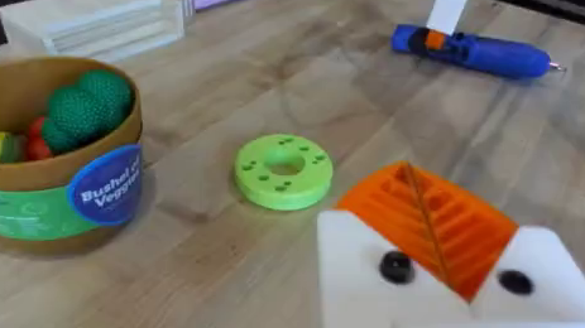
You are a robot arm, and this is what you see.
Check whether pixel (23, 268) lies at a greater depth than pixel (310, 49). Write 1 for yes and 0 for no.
0
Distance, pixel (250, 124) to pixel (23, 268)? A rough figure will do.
252 mm.
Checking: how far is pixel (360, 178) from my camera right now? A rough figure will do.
445 mm.
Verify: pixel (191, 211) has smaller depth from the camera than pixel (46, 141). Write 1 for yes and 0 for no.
0
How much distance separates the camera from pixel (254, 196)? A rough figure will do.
398 mm.
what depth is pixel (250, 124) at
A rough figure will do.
501 mm.
